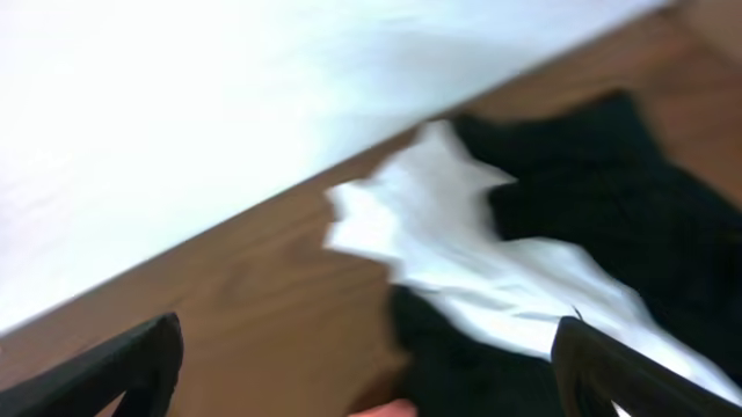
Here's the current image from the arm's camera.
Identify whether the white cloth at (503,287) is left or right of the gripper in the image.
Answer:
right
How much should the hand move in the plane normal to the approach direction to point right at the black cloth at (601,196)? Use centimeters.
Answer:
right 19.9 centimeters; down 5.4 centimeters
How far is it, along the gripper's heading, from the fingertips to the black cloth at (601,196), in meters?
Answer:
~0.225 meters
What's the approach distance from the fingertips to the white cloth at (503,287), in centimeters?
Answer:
~16.0 centimeters
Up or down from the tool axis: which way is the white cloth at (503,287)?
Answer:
down
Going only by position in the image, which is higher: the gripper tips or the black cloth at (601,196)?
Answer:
the black cloth at (601,196)
